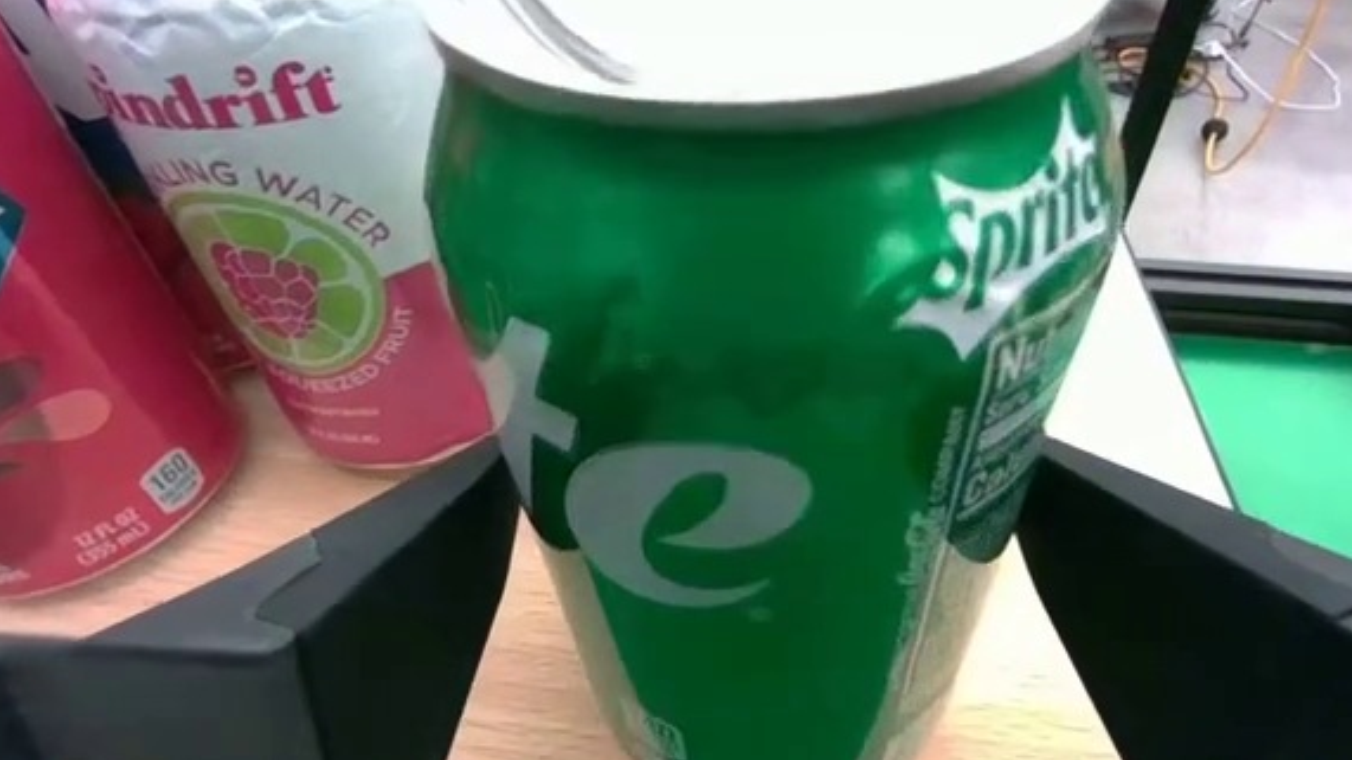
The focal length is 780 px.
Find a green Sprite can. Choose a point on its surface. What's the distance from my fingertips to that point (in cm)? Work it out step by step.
Where the fingertips would meet: at (782, 476), depth ≈ 10.9 cm
Green Sprite can: at (773, 325), depth ≈ 5.9 cm
Ahead = object depth - fingertip depth = 5.9 - 10.9 = -5.0 cm
Right of the fingertips ≈ -0.6 cm
Down from the fingertips ≈ -2.0 cm
Total distance = √(ahead² + right² + down²) = √((-5.0)² + (-0.6)² + (-2.0)²) = 5.4 cm
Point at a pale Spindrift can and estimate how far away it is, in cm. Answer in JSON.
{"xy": [287, 183], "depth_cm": 12.6}
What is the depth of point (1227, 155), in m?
1.989
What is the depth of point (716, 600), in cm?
7.7
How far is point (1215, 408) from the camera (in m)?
0.250
